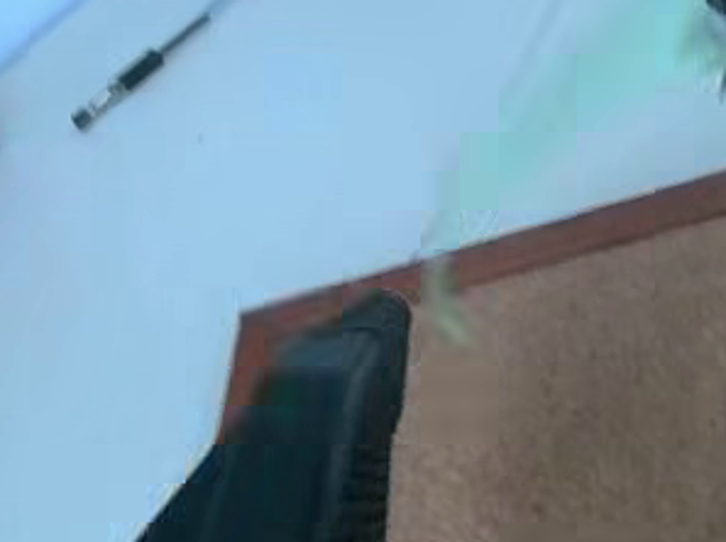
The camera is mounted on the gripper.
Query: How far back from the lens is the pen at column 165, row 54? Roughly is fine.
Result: Around 59 centimetres.
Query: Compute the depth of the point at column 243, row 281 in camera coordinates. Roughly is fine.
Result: Its depth is about 37 centimetres.
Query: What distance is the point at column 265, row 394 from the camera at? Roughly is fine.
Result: Around 8 centimetres.
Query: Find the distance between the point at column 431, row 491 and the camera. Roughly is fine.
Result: It's roughly 25 centimetres from the lens.
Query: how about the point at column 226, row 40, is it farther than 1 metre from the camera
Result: no
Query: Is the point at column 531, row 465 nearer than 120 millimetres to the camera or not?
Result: no
